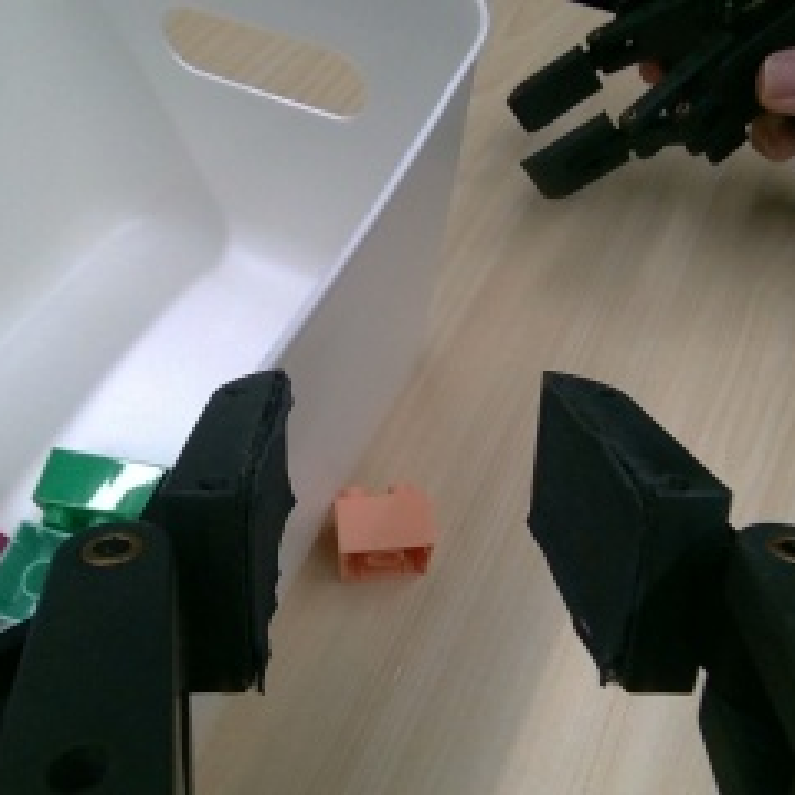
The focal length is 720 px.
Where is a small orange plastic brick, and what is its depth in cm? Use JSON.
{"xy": [385, 531], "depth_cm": 23.9}
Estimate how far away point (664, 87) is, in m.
0.275
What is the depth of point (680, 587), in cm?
7.5
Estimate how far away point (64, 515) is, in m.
0.237
